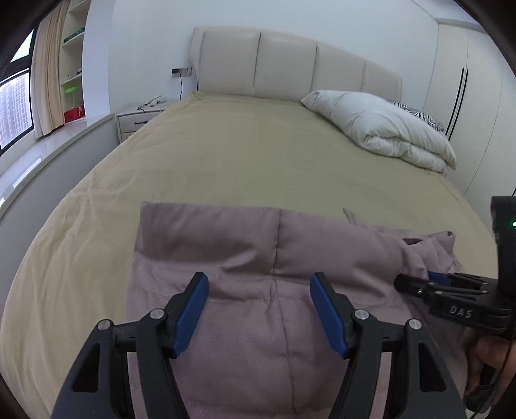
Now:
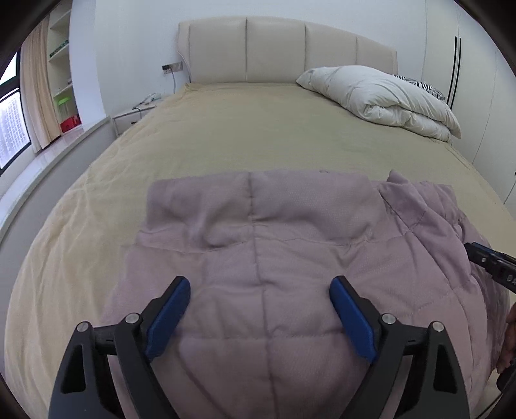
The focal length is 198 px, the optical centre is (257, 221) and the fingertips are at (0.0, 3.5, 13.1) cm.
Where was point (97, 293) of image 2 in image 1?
[107, 304]
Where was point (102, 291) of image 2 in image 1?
[113, 303]
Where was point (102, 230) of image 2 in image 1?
[111, 244]
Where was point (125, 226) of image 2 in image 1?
[135, 243]
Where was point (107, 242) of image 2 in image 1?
[117, 257]
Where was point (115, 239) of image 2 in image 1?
[125, 256]
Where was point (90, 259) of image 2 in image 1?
[99, 271]
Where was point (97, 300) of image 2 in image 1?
[108, 311]
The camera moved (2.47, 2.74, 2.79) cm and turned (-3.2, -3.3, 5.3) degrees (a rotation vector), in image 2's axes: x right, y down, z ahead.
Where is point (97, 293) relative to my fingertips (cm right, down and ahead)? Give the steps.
Same point in image 1: (107, 304)
Lens distortion: too large to triangulate
Depth ~ 16.5 cm
Right of the camera ~ -19.0 cm
Down from the camera ~ 8.5 cm
Offset = (right, down, depth) - fingertips = (-19.0, 8.5, 16.5) - (0.0, 3.5, 13.1) = (-19.0, 5.0, 3.4) cm
If I closed now, would that point be between the fingertips? no
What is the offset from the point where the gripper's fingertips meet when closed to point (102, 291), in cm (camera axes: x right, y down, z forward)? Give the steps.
Same point in image 1: (113, 303)
Lens distortion: too large to triangulate
Depth ~ 16.8 cm
Right of the camera ~ -18.3 cm
Down from the camera ~ 8.2 cm
Offset = (right, down, depth) - fingertips = (-18.3, 8.2, 16.8) - (0.0, 3.5, 13.1) = (-18.3, 4.7, 3.7) cm
If I closed now, would that point be between the fingertips? no
